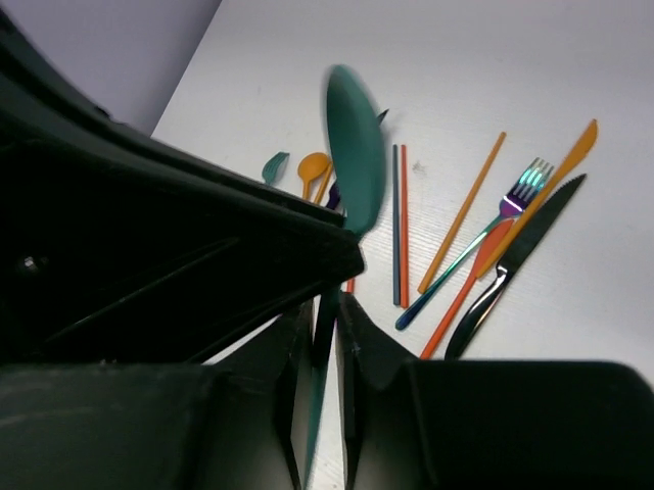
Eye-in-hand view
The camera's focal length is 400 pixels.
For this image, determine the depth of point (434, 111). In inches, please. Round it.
18 in

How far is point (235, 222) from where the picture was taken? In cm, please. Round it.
10 cm

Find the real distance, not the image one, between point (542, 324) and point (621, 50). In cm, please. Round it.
28 cm

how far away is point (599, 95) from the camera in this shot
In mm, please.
384 mm

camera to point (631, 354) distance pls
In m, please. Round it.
0.31 m

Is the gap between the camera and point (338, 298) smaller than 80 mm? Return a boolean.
False

